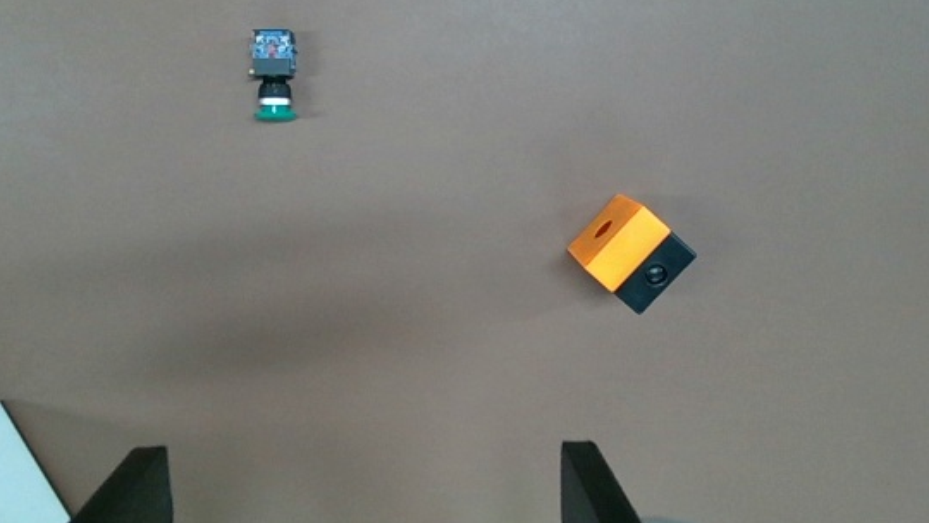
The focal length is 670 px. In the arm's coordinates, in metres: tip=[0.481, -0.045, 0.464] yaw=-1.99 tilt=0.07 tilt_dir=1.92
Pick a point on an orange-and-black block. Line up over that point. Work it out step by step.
Orange-and-black block: pixel (632, 252)
Where the gripper would land: (417, 195)
Error right in the image ~ 0.180 m
Error up in the image ~ -0.038 m
Image right, in the arm's axes = (cos(yaw), sin(yaw)) = (cos(-1.99), sin(-1.99)) = (-0.407, -0.913)
Image up, in the arm's axes = (-sin(yaw), cos(yaw)) = (0.913, -0.407)
Move = error right * image right + error up * image up = 0.180 * (-0.407, -0.913) + (-0.038) * (0.913, -0.407) = (-0.108, -0.149) m
New position = tip + move = (0.481, -0.045) + (-0.108, -0.149) = (0.373, -0.194) m
Distance to move = sqrt((-0.108)**2 + (-0.149)**2) = 0.184 m
Lined up before the move (within 0.02 m)? 0.184 >= 0.02, so no
